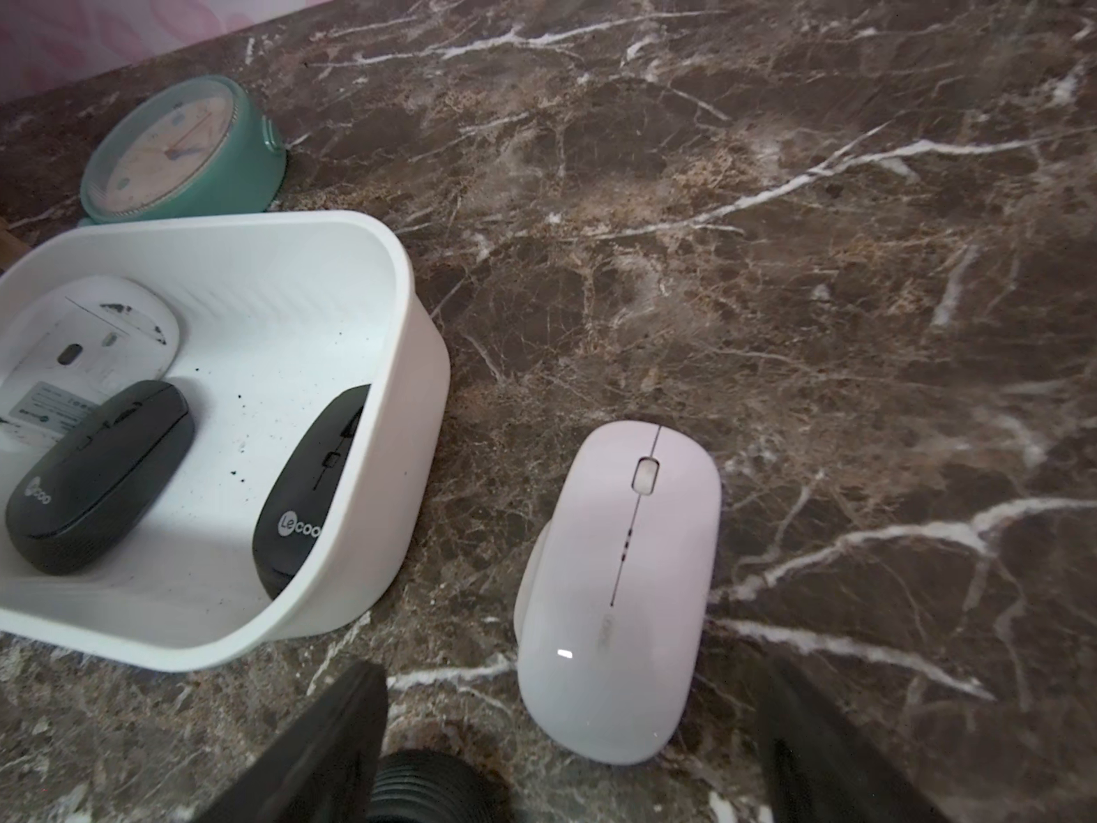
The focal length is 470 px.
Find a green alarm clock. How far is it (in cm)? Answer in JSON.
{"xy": [192, 155], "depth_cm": 30.6}
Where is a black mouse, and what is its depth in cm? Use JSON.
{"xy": [90, 486], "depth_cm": 22.3}
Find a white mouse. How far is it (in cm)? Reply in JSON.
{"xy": [611, 602], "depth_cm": 15.0}
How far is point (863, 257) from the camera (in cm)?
21.0
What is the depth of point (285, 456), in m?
0.238
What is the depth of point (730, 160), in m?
0.248
